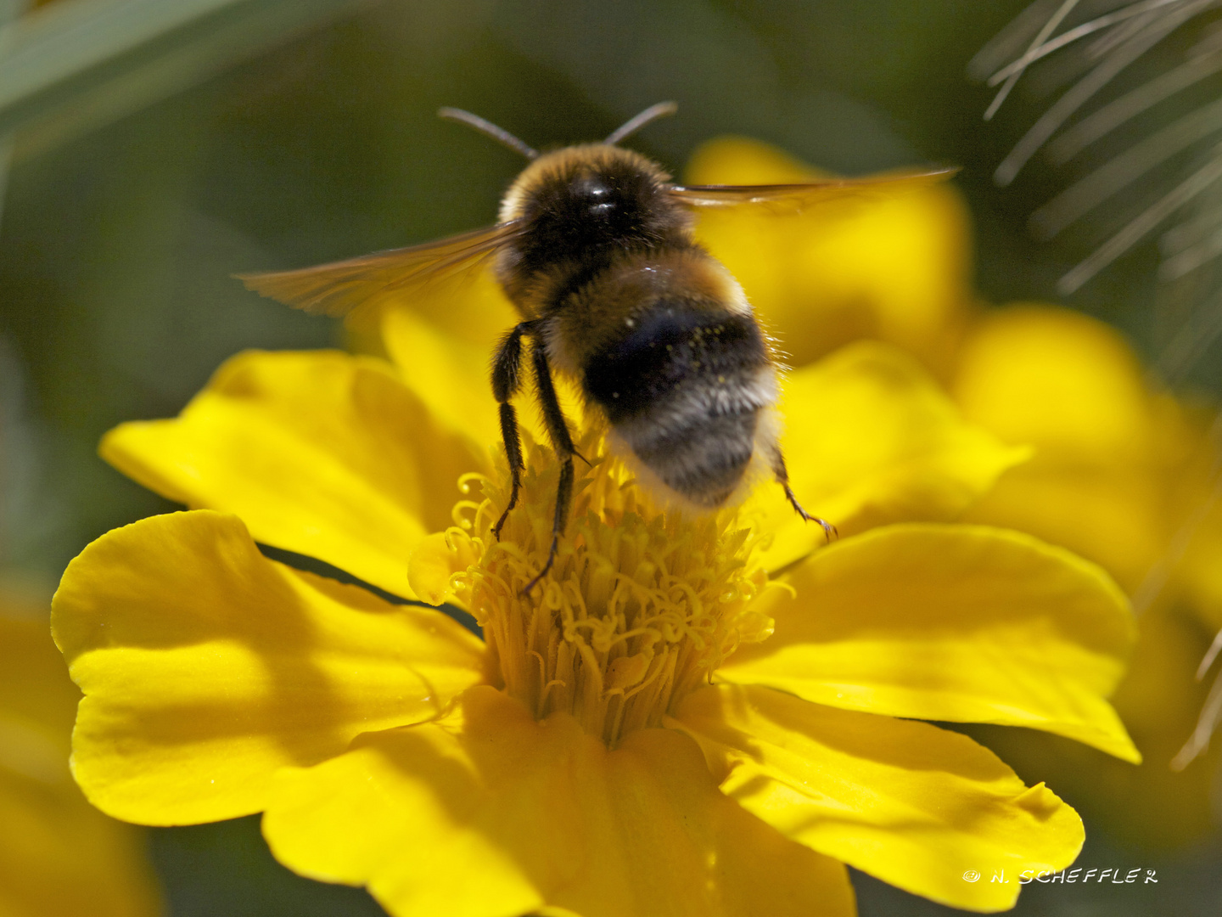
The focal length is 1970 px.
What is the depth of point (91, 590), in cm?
6.8
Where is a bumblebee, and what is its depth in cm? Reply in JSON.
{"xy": [611, 313], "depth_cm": 7.4}
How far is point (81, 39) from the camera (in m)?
0.08
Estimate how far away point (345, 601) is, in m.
0.08
